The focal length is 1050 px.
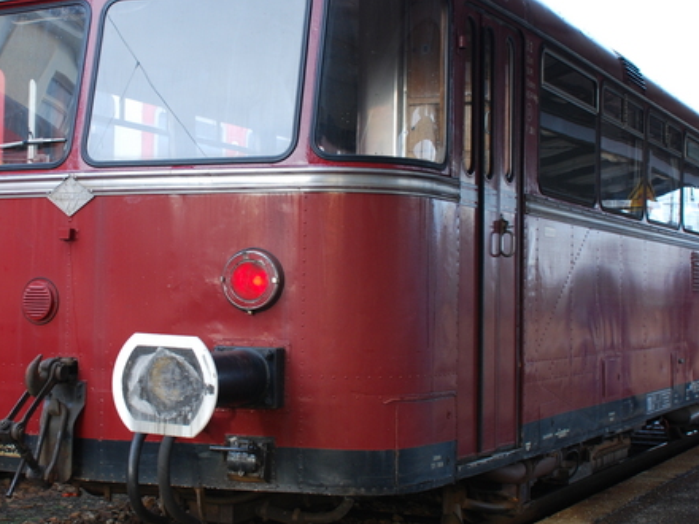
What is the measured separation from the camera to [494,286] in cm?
485

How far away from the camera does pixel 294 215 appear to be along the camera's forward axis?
13.2 feet

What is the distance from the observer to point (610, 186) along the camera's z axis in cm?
631

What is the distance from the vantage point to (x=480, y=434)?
4.71 meters

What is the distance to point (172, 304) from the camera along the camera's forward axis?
13.6 ft

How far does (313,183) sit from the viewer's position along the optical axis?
401 cm

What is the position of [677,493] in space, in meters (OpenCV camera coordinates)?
(1.98, 1.39, 6.54)

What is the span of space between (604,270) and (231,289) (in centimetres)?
292

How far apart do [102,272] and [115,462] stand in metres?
0.76

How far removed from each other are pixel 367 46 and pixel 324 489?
5.70 feet

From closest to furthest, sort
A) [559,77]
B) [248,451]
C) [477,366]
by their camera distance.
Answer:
1. [248,451]
2. [477,366]
3. [559,77]

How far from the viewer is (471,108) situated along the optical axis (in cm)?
459

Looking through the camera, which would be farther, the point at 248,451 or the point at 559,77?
the point at 559,77

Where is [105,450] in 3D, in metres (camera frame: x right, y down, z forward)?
(-0.97, 0.75, 4.16)

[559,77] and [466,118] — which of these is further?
[559,77]

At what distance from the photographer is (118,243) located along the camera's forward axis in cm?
423

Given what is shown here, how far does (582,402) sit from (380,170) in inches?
96.9

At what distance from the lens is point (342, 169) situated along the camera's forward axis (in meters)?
4.03

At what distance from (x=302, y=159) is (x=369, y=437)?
3.58 ft

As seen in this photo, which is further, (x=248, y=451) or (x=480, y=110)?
(x=480, y=110)

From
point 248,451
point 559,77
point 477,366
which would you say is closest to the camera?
point 248,451

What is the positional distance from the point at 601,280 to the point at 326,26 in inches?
111

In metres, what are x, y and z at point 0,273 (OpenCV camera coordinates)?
(-1.49, 0.05, 4.42)
